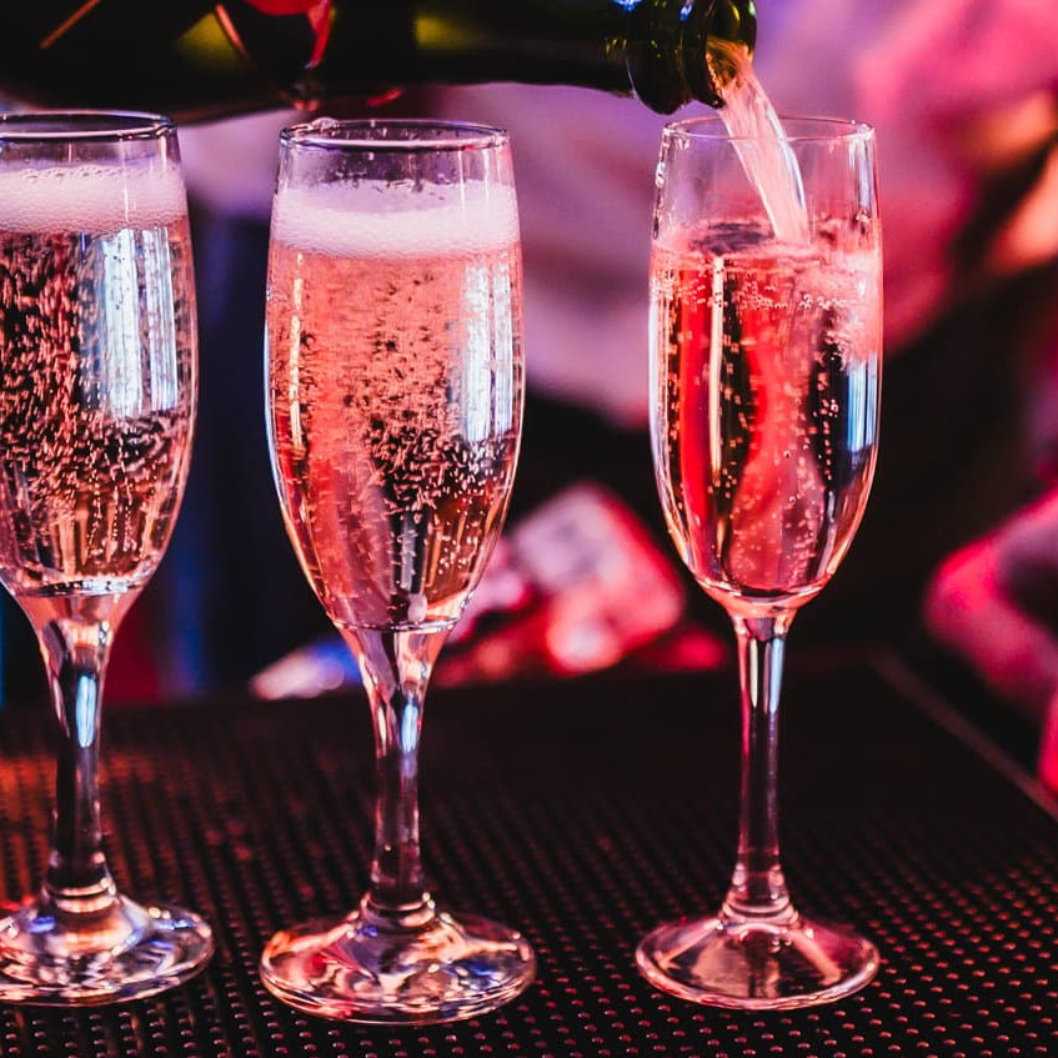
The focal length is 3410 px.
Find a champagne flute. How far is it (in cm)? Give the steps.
Position in the image: (392, 499)
Edges: (392, 123), (392, 1019)
Apparent size = 1019 - 123 = 896 px
Actual size ~ 21.0 cm
Distance = focal length * actual size / apparent size = 3410 * 21.0 / 896 = 79.9 cm
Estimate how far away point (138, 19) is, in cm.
90.0
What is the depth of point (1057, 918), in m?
0.836
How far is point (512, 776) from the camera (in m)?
0.923
